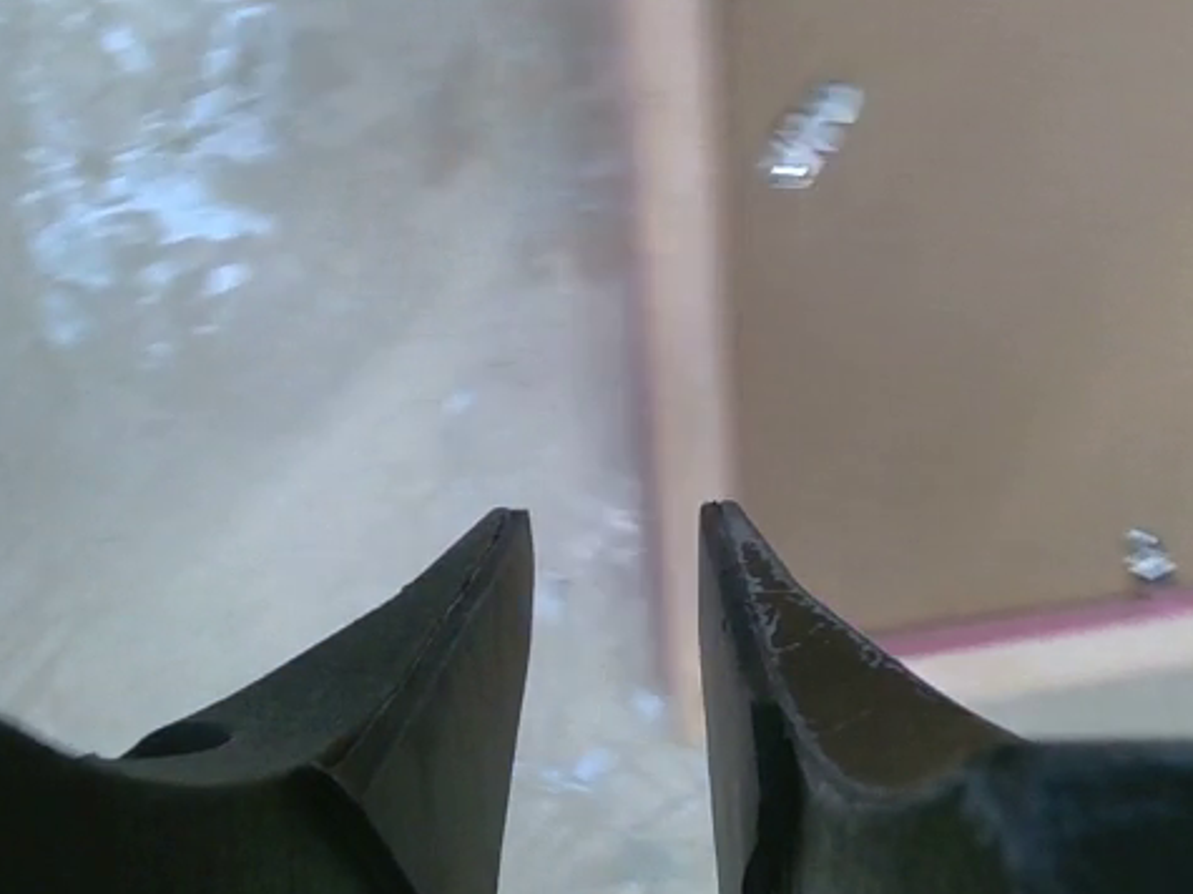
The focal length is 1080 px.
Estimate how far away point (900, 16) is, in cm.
21.4
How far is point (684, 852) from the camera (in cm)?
27.2
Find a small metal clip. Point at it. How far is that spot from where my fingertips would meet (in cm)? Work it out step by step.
Where the fingertips would meet: pixel (617, 527), depth ≈ 14.8 cm
Small metal clip: pixel (809, 131), depth ≈ 22.1 cm
Ahead = object depth - fingertip depth = 22.1 - 14.8 = 7.3 cm
Right of the fingertips ≈ 3.5 cm
Down from the fingertips ≈ -6.8 cm
Distance = √(ahead² + right² + down²) = √(7.3² + 3.5² + (-6.8)²) = 10.6 cm
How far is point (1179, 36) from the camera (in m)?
0.227
